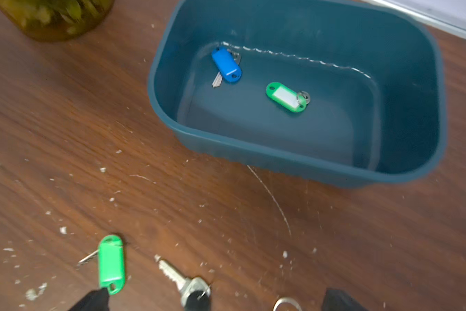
Q: Reading the image from right to left, which do you come to first, the green tag at (111, 253) or the blue-tagged key at (231, 72)?
A: The blue-tagged key.
Q: Using column numbers that increase to the right, is the column of the green tag at (111, 253) the smaller number compared with the blue-tagged key at (231, 72)?
A: Yes.
Q: If the photo were flipped upside down, which of the green tag at (111, 253) or the blue-tagged key at (231, 72) would end up nearer the bottom edge?
A: The blue-tagged key.
